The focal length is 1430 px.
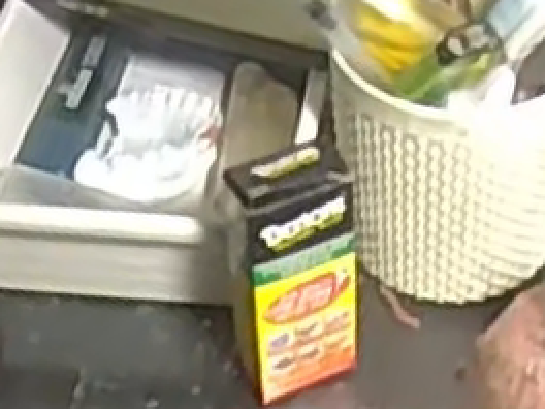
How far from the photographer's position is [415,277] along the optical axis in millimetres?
559

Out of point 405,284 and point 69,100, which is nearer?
point 405,284

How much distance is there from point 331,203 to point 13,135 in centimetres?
18.2

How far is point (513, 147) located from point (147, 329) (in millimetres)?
162

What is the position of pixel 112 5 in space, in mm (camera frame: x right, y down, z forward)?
(-66, -83, 603)

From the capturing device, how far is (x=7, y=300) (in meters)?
0.593

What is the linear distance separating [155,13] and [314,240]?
6.53 inches

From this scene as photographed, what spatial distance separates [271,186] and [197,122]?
0.144 meters

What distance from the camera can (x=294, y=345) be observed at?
20.77 inches

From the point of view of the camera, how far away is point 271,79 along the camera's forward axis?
2.051ft

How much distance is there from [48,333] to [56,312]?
0.036ft

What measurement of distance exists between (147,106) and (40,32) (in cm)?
6.3

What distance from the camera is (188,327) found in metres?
0.570

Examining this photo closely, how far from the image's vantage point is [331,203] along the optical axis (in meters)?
0.483

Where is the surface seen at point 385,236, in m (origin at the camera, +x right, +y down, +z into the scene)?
(0.043, 0.012, 0.553)

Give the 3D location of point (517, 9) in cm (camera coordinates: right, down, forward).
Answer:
(7.6, -6.1, 44.1)

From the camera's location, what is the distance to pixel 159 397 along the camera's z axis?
548 millimetres

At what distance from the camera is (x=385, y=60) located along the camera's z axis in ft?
1.704

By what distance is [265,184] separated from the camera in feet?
1.547
